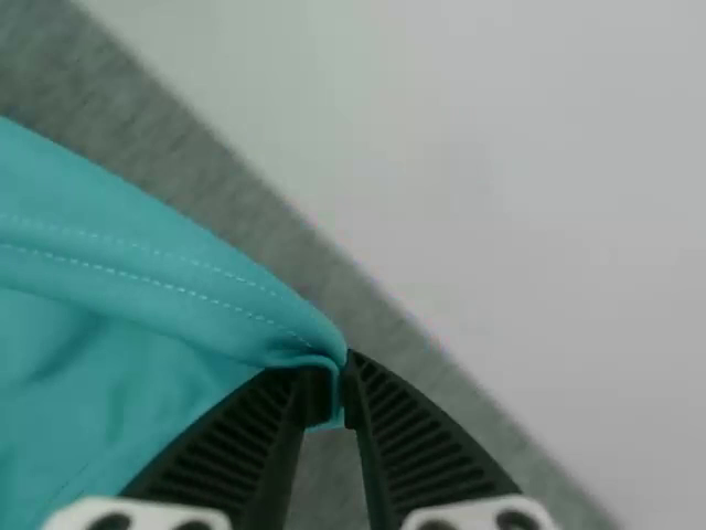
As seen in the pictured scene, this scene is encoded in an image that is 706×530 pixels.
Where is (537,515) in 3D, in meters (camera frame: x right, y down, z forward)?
(0.026, 0.037, 0.075)

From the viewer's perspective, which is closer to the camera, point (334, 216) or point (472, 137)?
point (472, 137)

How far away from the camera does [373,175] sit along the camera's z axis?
0.342m

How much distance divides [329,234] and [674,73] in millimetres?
233

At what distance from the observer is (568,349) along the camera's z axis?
37.3 centimetres

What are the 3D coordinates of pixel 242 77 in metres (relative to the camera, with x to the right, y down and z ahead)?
(-0.081, -0.125, 0.333)

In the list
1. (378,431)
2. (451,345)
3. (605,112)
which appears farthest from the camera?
(451,345)

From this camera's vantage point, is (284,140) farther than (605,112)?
Yes

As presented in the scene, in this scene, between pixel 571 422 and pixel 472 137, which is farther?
pixel 571 422

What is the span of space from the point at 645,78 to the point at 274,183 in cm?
23.2

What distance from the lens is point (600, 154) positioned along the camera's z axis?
0.268m

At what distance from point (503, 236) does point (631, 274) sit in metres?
0.080

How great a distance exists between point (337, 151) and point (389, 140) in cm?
4.1

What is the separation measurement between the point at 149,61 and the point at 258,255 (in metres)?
0.141

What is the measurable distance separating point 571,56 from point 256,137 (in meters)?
0.208

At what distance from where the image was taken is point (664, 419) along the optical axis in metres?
0.380

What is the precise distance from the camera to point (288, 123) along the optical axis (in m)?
0.342

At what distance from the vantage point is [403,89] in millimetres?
292

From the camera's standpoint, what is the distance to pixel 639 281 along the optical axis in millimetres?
308

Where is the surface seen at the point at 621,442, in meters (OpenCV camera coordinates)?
(0.215, 0.148, 0.418)

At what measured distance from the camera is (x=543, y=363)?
0.395 m

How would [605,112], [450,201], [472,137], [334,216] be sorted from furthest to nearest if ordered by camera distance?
[334,216]
[450,201]
[472,137]
[605,112]

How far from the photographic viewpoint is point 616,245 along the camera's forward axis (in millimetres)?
299
